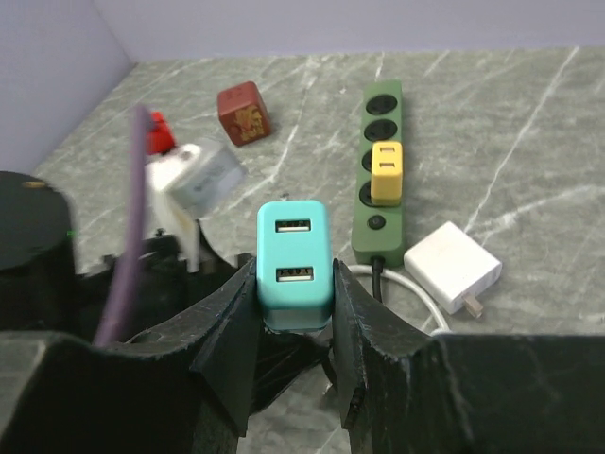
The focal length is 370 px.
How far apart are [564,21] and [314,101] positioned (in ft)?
1.03

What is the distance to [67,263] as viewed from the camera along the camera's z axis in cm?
15.4

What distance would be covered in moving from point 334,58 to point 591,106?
349 mm

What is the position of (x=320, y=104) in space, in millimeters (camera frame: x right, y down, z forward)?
(16, -168, 519)

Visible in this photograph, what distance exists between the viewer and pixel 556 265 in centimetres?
30.4

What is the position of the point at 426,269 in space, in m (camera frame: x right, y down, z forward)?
(0.096, 0.036, 0.303)

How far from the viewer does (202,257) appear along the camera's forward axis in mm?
217

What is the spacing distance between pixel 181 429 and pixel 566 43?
0.57m

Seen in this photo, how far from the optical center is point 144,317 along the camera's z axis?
19.9cm

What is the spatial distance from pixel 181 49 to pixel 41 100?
0.904ft

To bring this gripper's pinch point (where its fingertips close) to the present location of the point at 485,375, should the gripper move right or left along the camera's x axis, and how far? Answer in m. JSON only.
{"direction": "right", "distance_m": 0.020}

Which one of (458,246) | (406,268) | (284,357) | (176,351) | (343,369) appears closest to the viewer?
(176,351)

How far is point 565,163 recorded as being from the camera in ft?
1.17

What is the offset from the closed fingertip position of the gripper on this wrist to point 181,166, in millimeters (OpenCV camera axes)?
(-63, -49, 48)

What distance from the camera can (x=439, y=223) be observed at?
35.8cm

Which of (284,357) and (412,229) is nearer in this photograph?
(284,357)

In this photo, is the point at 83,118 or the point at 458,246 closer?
the point at 458,246

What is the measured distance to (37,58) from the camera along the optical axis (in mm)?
666

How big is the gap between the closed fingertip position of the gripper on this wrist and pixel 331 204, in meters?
0.26

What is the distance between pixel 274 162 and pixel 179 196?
0.29 meters

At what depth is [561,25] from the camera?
1.428ft

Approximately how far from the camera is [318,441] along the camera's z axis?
279 millimetres

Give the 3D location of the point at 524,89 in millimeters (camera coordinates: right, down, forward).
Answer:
(250, -158, 428)

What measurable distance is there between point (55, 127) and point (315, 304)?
798mm

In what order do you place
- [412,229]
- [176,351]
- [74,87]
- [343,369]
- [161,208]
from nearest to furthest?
[176,351] → [343,369] → [161,208] → [412,229] → [74,87]

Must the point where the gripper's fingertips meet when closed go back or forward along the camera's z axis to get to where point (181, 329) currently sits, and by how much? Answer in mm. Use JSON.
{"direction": "back", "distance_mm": 67}

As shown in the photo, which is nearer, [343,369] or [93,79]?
[343,369]
